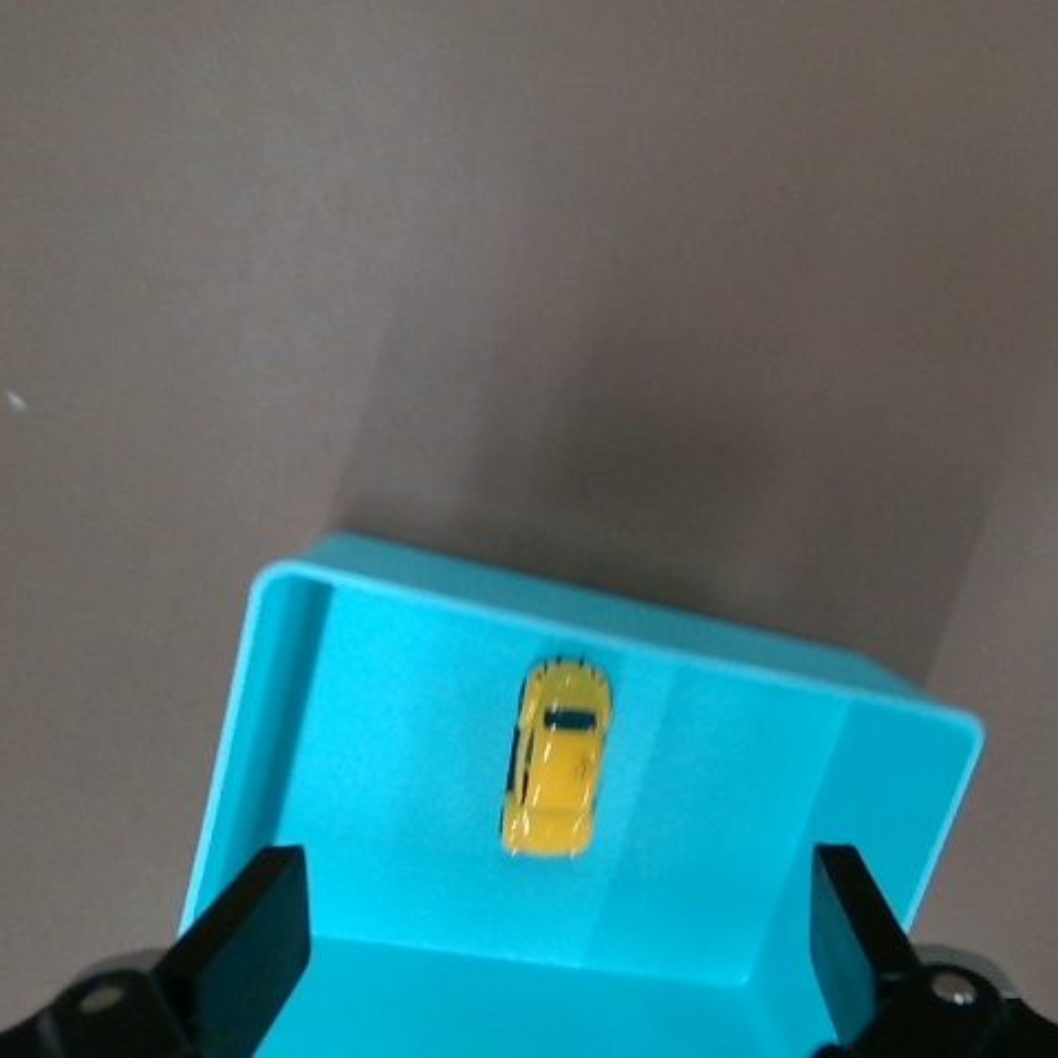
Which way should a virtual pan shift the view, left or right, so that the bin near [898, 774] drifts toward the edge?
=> left
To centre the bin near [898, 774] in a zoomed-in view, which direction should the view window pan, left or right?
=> right
